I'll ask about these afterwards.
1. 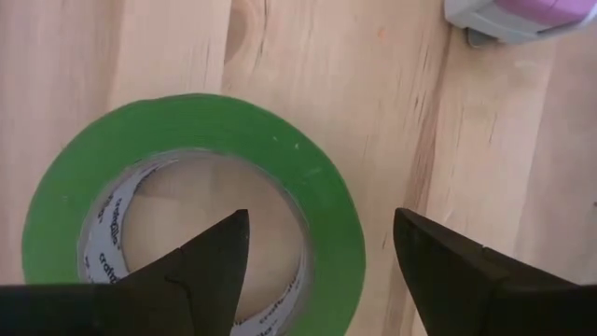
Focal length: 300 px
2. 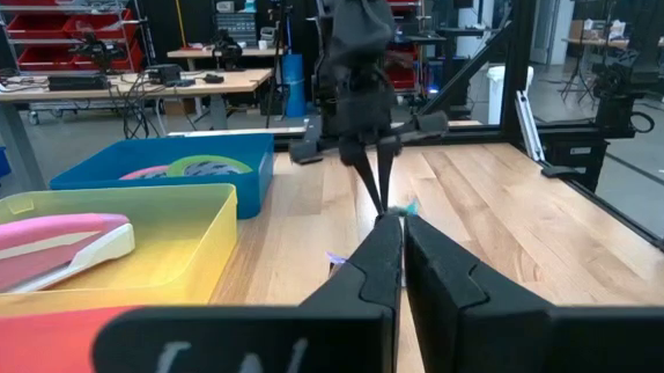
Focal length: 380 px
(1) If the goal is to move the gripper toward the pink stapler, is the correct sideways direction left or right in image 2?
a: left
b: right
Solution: a: left
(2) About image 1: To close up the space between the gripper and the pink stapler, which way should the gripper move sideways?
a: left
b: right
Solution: b: right
